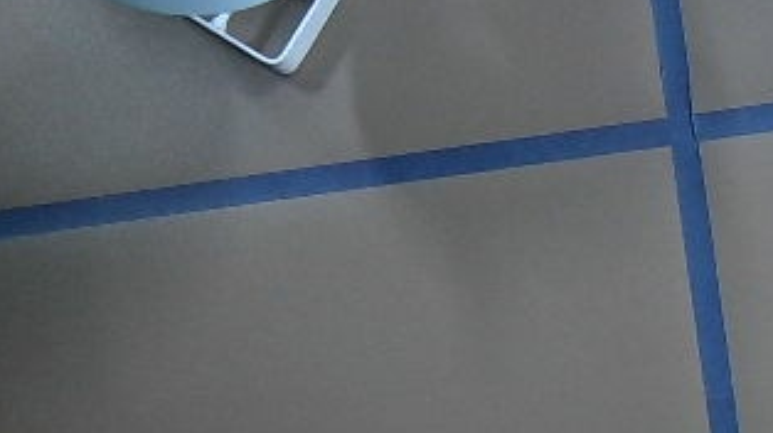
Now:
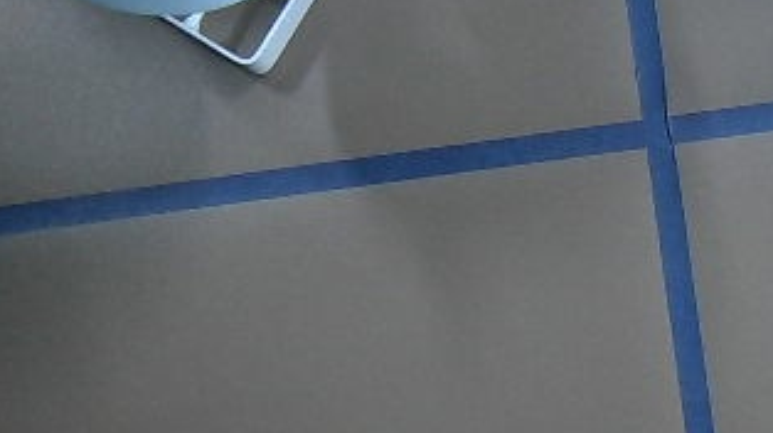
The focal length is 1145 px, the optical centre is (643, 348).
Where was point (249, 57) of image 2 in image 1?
[276, 57]
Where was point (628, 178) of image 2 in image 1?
[653, 175]
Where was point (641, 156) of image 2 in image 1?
[665, 153]
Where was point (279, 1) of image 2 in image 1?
[306, 1]
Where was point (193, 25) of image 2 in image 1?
[220, 26]
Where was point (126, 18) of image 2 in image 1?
[155, 19]
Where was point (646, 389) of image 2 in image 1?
[670, 388]
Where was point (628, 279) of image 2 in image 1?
[653, 277]
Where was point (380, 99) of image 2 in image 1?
[405, 98]
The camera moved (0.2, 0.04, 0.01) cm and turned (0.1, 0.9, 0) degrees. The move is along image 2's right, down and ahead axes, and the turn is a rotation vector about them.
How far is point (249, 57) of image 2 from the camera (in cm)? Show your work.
In image 1: (276, 57)
Lens distortion: small
Corrected for the turn = (276, 57) rotated by (-0.1, -0.9, 0) degrees = (256, 58)
Disparity in x = 256 − 249 = 7 px, too small to triangulate
Depth by eye ≈ 39.9 cm
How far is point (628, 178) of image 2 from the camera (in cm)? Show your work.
In image 1: (653, 175)
Lens distortion: small
Corrected for the turn = (653, 175) rotated by (-0.1, -0.9, 0) degrees = (635, 177)
Disparity in x = 635 − 628 = 7 px, too small to triangulate
Depth by eye ≈ 40.0 cm
